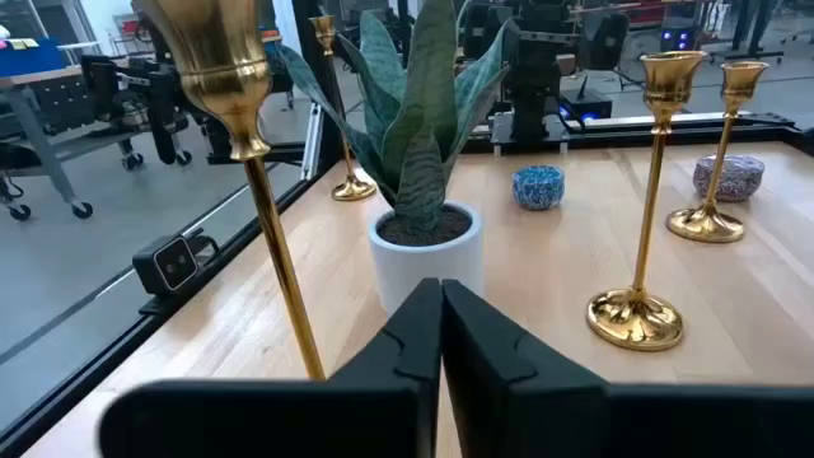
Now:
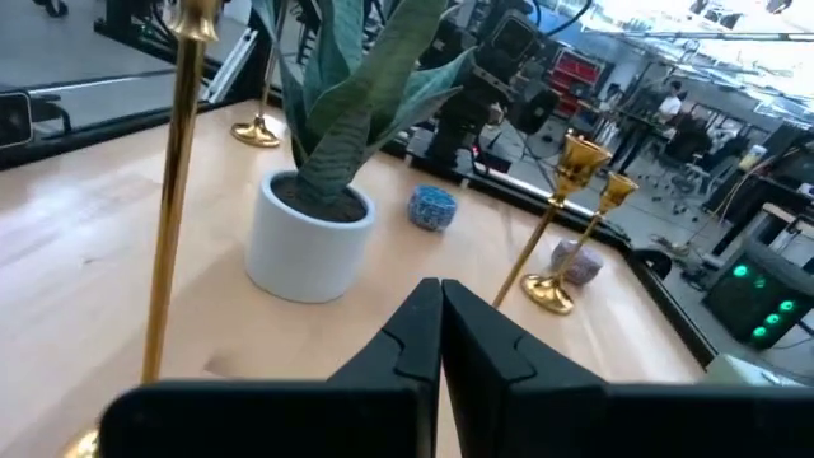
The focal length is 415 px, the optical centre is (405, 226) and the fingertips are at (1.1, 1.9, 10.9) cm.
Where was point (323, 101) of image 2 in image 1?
[388, 140]
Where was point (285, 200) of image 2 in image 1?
[393, 240]
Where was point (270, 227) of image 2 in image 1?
[390, 269]
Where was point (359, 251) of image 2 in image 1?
[478, 259]
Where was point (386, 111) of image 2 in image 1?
[446, 123]
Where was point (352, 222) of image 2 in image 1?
[461, 235]
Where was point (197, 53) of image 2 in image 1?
[258, 165]
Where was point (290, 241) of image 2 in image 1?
[411, 275]
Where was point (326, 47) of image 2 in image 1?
[372, 91]
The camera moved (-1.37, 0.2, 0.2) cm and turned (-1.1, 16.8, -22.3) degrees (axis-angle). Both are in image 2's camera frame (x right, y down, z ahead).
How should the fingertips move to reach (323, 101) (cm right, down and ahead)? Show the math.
In image 1: (388, 140)
Lens distortion: small
Corrected for the turn = (388, 140) rotated by (1.1, -16.8, 22.3) degrees = (302, 104)
Parallax in x = 302 - 323 = -21 px
Pixels from centre = 302 - 405 = -103 px
Depth = (focal length * move right - pixels from centre * move ahead) / parallax = (415 * (-1.37) - (-103) * 0.2) / (-21) = (-568.55 - (-20.6)) / (-21) = -547.95 / (-21) = 26.1 cm
Right of the camera = (x - centre x) * depth / focal length = (323 - 405) * 26.1 / 415 = -5.2 cm
Down from the camera = (y - centre y) * depth / focal length = (101 - 226) * 26.1 / 415 = -7.9 cm
From the fingertips = (right, down, depth) - fingertips = (-5.2, -7.9, 26.1) - (1.1, 1.9, 10.9) = (-6.3, -9.8, 15.2) cm
If I closed now, would that point be between the fingertips? no
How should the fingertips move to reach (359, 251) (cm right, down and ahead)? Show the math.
In image 1: (478, 259)
Lens distortion: small
Corrected for the turn = (478, 259) rotated by (1.1, -16.8, 22.3) degrees = (342, 253)
Parallax in x = 342 - 359 = -17 px
Pixels from centre = 342 - 405 = -63 px
Depth = (focal length * move right - pixels from centre * move ahead) / parallax = (415 * (-1.37) - (-63) * 0.2) / (-17) = (-568.55 - (-12.6)) / (-17) = -555.95 / (-17) = 32.7 cm
Right of the camera = (x - centre x) * depth / focal length = (359 - 405) * 32.7 / 415 = -3.6 cm
Down from the camera = (y - centre y) * depth / focal length = (251 - 226) * 32.7 / 415 = 2.0 cm
From the fingertips = (right, down, depth) - fingertips = (-3.6, 2.0, 32.7) - (1.1, 1.9, 10.9) = (-4.7, 0.1, 21.8) cm
If I closed now, would that point be between the fingertips? no
